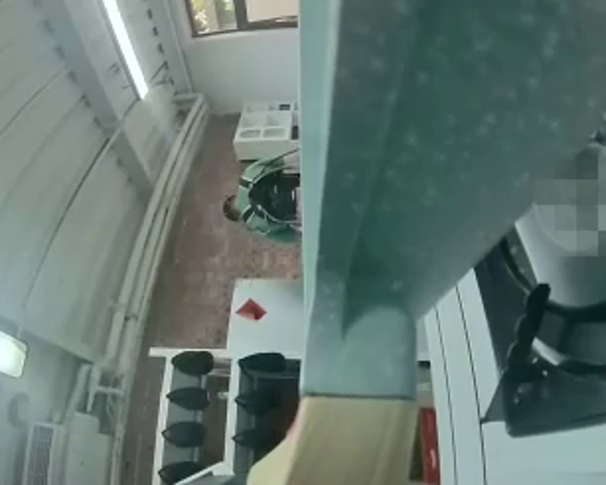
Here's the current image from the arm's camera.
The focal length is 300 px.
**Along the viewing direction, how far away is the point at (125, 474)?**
1.64 meters.

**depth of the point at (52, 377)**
1.58 meters.

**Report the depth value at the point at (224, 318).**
2.52 meters.

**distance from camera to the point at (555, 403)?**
0.11 meters.

